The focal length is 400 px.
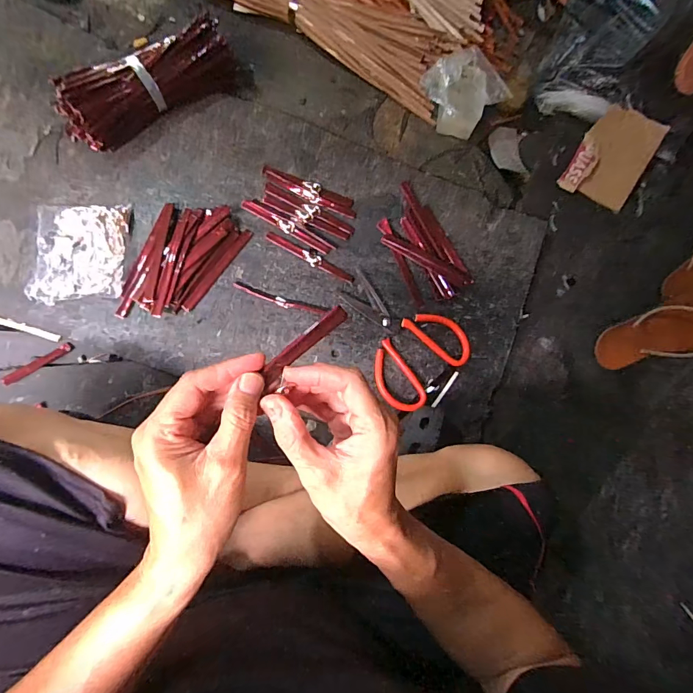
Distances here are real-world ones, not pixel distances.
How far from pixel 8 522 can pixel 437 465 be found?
406 mm

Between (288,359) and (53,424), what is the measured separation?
0.895 feet

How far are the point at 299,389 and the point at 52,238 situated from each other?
0.47 meters

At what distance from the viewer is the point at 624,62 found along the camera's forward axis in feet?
2.12

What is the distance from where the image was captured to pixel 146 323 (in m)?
0.54

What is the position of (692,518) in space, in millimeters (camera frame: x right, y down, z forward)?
(541, 269, 624)

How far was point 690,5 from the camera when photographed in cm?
61.4

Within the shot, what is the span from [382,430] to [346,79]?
0.66 metres

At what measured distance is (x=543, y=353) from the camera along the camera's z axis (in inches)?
25.31

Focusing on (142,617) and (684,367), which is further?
(684,367)

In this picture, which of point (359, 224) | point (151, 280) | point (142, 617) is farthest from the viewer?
point (359, 224)

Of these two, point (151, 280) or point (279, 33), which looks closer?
point (151, 280)

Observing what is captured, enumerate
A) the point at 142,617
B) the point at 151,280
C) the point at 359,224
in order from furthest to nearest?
the point at 359,224, the point at 151,280, the point at 142,617

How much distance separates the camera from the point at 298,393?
11.36 inches

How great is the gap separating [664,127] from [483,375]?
52.5 centimetres

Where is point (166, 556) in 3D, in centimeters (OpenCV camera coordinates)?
(-10.8, 12.7, 24.1)

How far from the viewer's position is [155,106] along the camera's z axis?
571mm

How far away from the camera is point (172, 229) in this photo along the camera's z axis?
0.56 metres

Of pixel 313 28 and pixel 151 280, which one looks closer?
pixel 151 280

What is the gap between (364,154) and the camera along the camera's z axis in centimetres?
62.4

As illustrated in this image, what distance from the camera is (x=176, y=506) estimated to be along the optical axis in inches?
9.34

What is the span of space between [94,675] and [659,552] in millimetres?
755

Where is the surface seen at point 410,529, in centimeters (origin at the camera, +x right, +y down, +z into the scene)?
(5.0, 14.4, 31.4)
